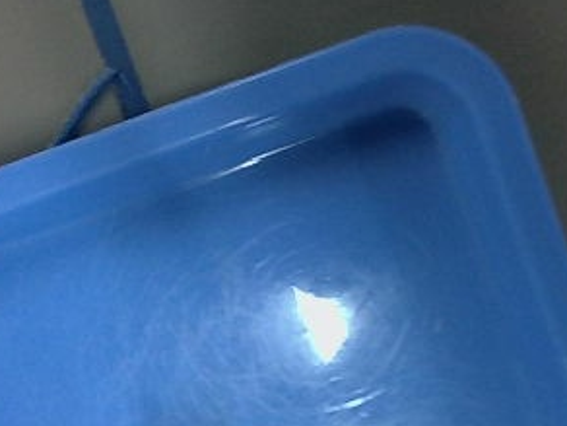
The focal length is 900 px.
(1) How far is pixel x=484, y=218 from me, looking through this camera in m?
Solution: 0.299 metres.
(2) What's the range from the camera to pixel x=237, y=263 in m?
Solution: 0.303 metres.
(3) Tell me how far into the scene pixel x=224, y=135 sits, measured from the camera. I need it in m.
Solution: 0.278 metres.
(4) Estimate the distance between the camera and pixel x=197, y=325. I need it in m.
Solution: 0.305 metres.
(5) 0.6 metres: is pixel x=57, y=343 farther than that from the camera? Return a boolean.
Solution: False
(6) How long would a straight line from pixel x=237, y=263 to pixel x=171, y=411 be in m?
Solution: 0.057 metres.
